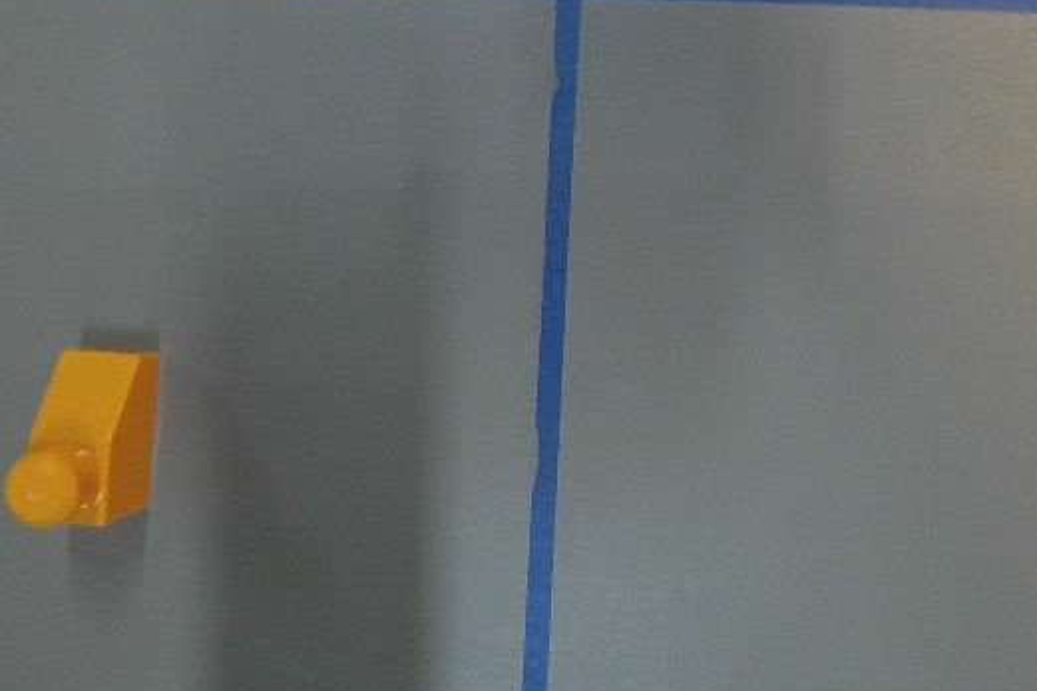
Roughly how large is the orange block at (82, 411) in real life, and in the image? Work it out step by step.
True size: about 6.6 cm
Edge pixels: (75, 523), (87, 351)
Size in pixels = sqrt((87 - 75)^2 + (523 - 351)^2) = 172 px
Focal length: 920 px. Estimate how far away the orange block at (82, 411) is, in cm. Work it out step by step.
Depth = focal length * true size / size in pixels = 920 * 6.6 / 172 = 35.3 cm
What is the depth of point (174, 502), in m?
0.380
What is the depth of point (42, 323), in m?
0.381
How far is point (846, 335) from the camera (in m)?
0.375
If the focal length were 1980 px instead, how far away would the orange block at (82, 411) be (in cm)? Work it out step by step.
Depth = focal length * true size / size in pixels = 1980 * 6.6 / 172 = 76.0 cm
